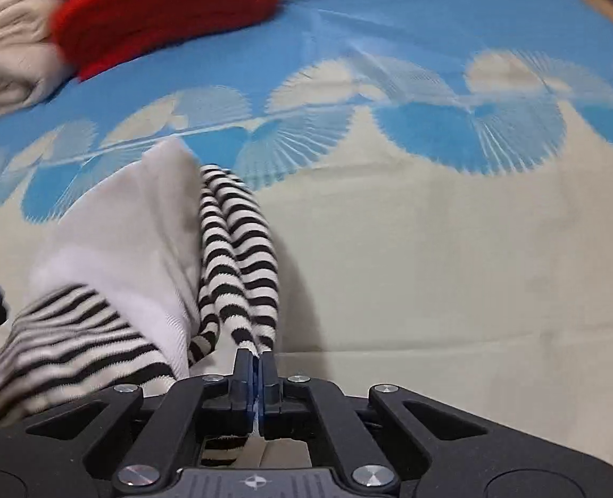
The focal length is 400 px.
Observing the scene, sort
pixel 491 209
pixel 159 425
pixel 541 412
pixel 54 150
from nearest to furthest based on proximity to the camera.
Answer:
pixel 159 425, pixel 541 412, pixel 491 209, pixel 54 150

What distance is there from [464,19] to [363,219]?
58.6cm

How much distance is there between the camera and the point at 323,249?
1.225ft

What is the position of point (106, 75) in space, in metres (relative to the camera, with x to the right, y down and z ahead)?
(-0.499, -0.454, 0.851)

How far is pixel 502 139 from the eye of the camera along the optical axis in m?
0.426

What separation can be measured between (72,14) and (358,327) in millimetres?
985

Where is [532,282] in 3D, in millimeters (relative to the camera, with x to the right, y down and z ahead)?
(199, 27, 305)

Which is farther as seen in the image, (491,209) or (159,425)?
(491,209)

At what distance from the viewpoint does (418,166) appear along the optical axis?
1.382 ft

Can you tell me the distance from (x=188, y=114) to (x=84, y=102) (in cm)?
38.2

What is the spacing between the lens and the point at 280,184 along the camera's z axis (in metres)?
0.444

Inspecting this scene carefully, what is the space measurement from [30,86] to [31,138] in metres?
0.270

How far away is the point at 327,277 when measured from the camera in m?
0.352

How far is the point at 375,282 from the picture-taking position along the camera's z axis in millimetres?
339

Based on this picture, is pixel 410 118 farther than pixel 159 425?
Yes

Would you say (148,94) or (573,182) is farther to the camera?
(148,94)

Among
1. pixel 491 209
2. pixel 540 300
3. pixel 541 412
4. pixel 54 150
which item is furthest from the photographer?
pixel 54 150

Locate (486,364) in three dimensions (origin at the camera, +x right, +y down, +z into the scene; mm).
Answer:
(138, 84, 268)

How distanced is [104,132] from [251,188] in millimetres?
392

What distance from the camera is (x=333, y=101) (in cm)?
53.6

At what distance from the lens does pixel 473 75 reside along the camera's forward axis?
525 millimetres

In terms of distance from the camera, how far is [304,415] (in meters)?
0.090

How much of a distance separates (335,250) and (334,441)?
304 mm
